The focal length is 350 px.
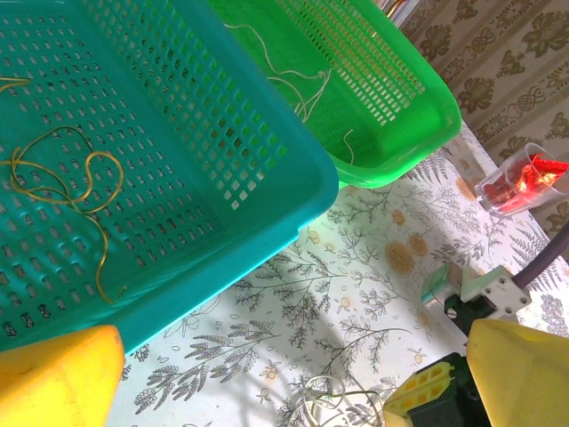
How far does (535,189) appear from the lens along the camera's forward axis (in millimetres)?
451

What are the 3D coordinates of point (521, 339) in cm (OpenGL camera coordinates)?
(5.2, -2.8, -7.7)

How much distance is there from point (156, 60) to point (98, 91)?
0.190ft

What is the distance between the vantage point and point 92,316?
0.218m

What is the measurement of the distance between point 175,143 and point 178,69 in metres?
0.061

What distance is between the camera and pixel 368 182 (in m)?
0.263

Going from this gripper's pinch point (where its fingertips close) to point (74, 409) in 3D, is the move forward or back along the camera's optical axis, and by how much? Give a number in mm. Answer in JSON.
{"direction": "back", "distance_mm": 18}

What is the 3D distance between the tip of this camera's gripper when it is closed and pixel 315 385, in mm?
200

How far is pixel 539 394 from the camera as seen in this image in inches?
2.69

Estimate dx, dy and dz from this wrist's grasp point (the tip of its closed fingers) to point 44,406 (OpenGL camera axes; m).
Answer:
(-0.049, -0.003, 0.027)

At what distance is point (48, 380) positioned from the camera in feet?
0.223

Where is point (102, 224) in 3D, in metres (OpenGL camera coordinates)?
(-0.133, -0.008, -0.248)

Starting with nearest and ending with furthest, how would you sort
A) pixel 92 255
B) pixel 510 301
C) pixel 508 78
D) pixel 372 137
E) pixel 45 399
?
pixel 45 399
pixel 510 301
pixel 92 255
pixel 372 137
pixel 508 78

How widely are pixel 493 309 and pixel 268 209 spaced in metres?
0.157

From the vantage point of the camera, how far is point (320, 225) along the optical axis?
34.8cm

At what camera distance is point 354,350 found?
297 mm

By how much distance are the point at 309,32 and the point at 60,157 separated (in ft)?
1.196

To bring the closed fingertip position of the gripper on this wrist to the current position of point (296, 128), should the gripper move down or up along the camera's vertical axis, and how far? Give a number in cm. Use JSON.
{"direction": "up", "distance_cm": 9.3}

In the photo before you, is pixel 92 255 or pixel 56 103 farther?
pixel 56 103

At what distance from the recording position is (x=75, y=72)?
0.298 metres

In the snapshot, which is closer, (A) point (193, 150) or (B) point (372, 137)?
(A) point (193, 150)

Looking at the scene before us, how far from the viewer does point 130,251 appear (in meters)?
0.249

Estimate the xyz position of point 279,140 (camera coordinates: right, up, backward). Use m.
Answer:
(-0.006, 0.052, -0.244)

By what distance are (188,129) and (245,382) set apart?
20.4cm

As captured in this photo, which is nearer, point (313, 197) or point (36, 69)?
point (313, 197)

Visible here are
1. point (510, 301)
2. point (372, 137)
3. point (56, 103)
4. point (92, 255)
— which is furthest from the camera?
point (372, 137)

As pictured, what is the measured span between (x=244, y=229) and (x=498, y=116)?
591 millimetres
